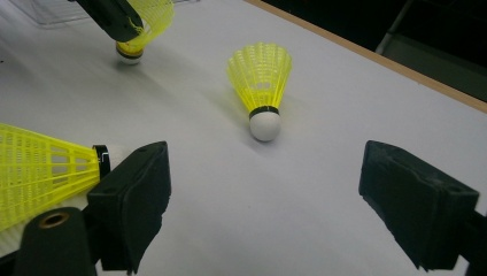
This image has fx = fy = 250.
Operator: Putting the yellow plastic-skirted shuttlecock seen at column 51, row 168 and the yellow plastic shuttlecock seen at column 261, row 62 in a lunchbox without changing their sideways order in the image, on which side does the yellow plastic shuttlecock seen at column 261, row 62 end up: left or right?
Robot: right
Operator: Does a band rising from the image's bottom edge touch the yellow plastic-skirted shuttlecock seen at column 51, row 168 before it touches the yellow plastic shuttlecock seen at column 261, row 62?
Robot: yes
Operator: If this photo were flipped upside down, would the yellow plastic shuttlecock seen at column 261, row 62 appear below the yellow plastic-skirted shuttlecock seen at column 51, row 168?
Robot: yes
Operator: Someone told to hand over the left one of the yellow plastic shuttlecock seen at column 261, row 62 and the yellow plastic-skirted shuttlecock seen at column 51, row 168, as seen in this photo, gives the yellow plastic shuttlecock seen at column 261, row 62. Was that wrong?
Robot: yes
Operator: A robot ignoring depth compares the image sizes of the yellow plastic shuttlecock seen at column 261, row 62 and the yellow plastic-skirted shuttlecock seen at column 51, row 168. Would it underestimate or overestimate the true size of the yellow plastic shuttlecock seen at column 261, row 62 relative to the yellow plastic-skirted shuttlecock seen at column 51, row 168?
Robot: underestimate
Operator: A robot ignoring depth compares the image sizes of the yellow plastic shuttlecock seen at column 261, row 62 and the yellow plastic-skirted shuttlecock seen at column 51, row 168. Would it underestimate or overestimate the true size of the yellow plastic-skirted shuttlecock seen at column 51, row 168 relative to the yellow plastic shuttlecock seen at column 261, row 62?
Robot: overestimate
